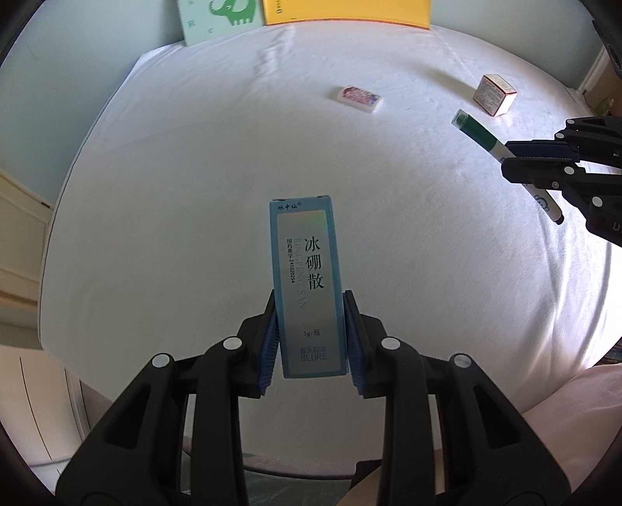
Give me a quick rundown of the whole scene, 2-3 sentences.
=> Two black grippers are working over a table covered with a white cloth. The near one holds a tall blue and white box with Chinese text, and the one on the right holds a green and white marker-like stick. A small pinkish-white item and a small white box with red edges sit on the cloth, with a yellow item and a light green one with a dinosaur picture at the far edge.
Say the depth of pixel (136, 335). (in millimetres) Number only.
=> 163
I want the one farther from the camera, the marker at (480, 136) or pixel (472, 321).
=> pixel (472, 321)
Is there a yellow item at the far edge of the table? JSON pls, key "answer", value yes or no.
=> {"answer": "yes"}
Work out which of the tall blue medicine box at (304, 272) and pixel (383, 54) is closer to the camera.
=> tall blue medicine box at (304, 272)
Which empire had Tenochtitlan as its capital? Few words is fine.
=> The Aztec Empire
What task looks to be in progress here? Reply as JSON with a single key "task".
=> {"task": "picking up or moving small items on a cloth-covered table with two grippers"}
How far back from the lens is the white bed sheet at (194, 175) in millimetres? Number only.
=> 205
